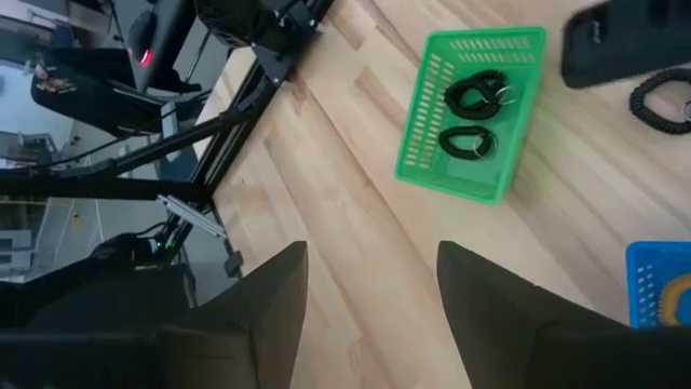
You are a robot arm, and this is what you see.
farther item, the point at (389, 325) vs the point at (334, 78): point at (334, 78)
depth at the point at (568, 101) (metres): 0.317
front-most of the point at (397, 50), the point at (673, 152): point at (673, 152)
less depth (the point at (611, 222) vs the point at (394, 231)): point at (611, 222)
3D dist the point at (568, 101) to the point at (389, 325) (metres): 0.314
